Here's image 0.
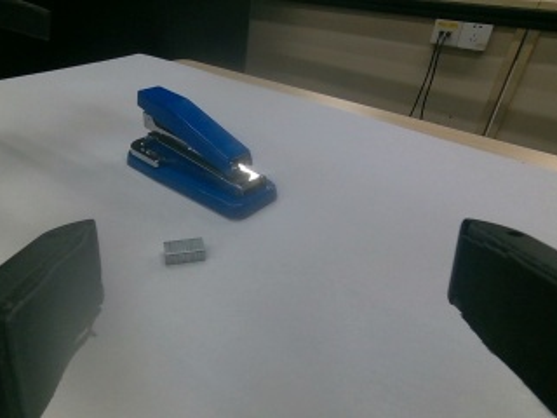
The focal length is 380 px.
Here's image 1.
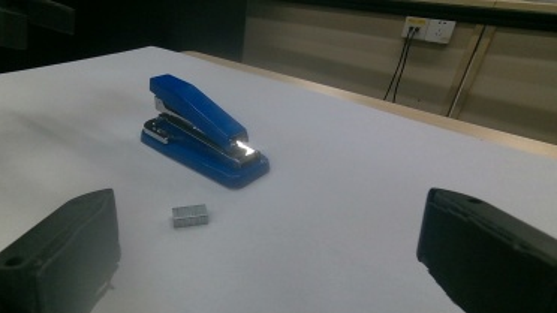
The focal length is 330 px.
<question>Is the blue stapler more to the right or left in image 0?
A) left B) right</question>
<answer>A</answer>
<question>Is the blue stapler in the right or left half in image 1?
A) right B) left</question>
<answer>B</answer>
